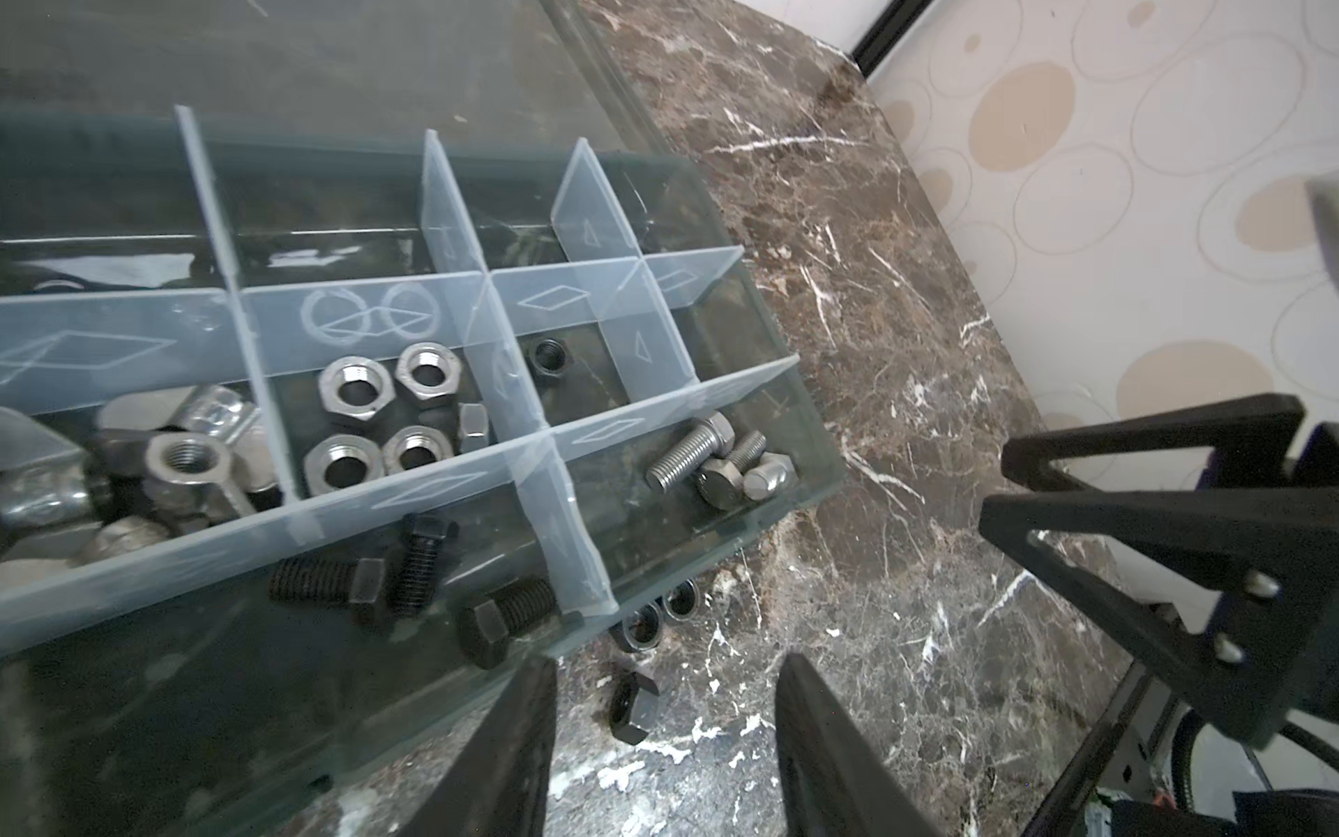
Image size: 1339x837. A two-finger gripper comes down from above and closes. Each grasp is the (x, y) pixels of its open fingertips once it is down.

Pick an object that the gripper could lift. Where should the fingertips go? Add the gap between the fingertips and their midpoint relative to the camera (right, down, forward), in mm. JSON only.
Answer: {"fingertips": [[593, 691], [662, 721]], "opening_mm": 34, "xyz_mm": [-15, 112, 195]}

